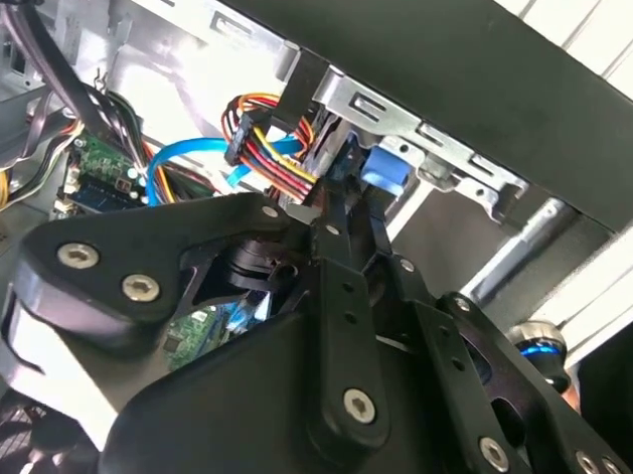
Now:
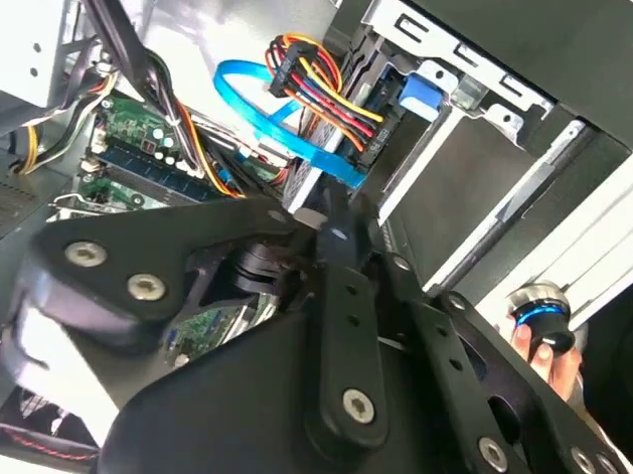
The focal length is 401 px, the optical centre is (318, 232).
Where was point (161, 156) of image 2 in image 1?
[136, 195]
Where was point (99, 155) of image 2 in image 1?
[70, 196]
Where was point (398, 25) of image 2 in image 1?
[352, 104]
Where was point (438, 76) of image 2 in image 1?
[402, 150]
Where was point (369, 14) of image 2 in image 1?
[320, 92]
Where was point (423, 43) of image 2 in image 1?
[381, 122]
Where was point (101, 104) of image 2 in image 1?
[73, 143]
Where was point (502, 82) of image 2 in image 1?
[471, 160]
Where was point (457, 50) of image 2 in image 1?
[419, 129]
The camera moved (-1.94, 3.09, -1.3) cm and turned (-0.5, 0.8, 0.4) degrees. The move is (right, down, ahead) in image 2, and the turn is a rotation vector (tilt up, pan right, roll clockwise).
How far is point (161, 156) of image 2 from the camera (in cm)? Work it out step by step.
In image 1: (136, 195)
Lens distortion: small
Without the rotation = (136, 195) rotated by (0.5, -0.8, -0.4) degrees = (129, 193)
Shift in y = 193 - 156 = 37 px
Pixels from centre = 193 - 232 = -39 px
Depth = (focal length * move down - pixels from centre * move ahead) / shift = (401 * 3.09 - (-39) * (-1.3)) / 37 = (1239.09 - 50.7) / 37 = 1188.39 / 37 = 32.1 cm
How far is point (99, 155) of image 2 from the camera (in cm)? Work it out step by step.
In image 1: (70, 196)
Lens distortion: small
Without the rotation = (70, 196) rotated by (0.5, -0.8, -0.4) degrees = (62, 194)
Shift in y = 194 - 155 = 39 px
Pixels from centre = 194 - 232 = -38 px
Depth = (focal length * move down - pixels from centre * move ahead) / shift = (401 * 3.09 - (-38) * (-1.3)) / 39 = (1239.09 - 49.4) / 39 = 1189.69 / 39 = 30.5 cm
